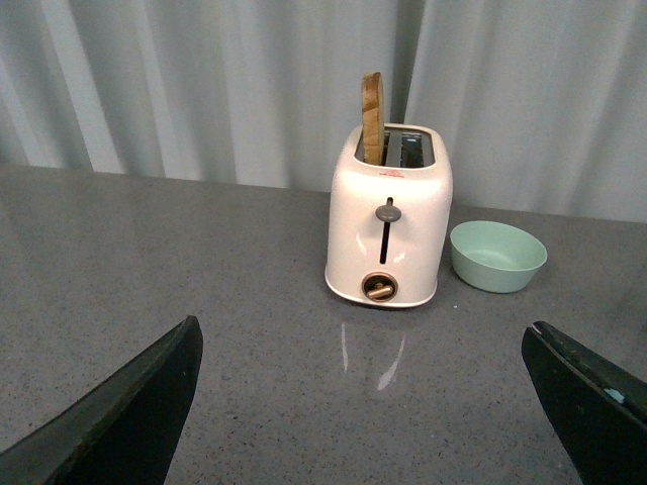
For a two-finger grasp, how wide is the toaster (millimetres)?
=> 121 millimetres
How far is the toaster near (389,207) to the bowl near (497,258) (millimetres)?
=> 276 millimetres
